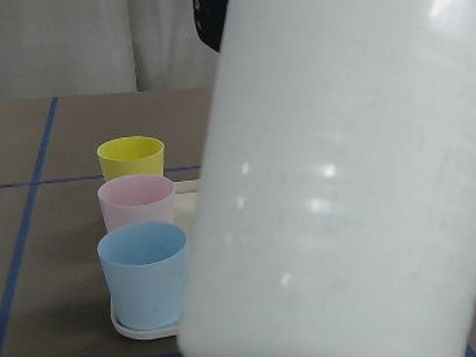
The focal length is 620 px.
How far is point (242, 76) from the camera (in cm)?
14.3
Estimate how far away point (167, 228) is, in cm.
57.4
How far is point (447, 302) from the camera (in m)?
0.134
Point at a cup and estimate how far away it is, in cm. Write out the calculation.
Position in the image: (146, 280)
Opposite edges: (142, 224), (142, 330)
Span in the image = 330 - 224 = 106 px
Physical span ~ 9.6 cm
Distance from the camera = focal length * physical span / span in the image = 620 * 9.6 / 106 = 56.2 cm
